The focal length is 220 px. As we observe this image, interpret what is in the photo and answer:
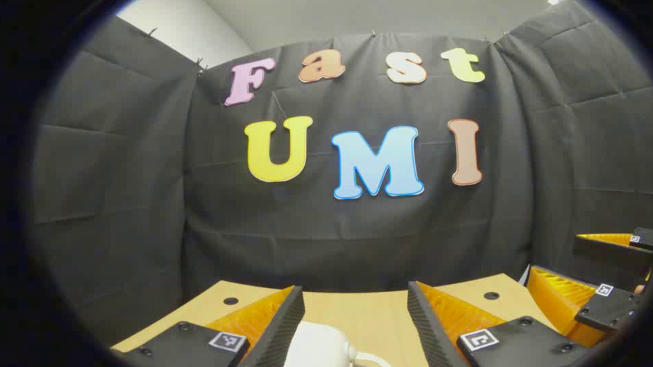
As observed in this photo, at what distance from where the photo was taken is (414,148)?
3.308 feet

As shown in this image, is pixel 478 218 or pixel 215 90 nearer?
pixel 478 218

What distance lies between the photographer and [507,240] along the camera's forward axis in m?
0.829

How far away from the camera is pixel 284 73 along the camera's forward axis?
1.154 meters

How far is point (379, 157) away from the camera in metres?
1.024

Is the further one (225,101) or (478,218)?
(225,101)

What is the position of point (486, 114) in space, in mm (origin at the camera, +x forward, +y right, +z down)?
(923, 875, -459)

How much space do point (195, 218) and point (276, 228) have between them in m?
0.541

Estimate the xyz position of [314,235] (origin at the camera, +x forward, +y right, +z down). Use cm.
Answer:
(103.5, -6.2, 28.5)

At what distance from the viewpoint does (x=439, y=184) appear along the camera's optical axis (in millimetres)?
957

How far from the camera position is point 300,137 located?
1.091m

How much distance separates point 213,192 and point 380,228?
0.932m

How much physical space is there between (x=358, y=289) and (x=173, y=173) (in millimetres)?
1347

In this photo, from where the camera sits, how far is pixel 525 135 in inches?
32.09

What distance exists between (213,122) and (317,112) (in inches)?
26.32

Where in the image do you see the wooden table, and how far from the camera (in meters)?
(369, 320), 0.557 meters

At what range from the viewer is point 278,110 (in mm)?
1128
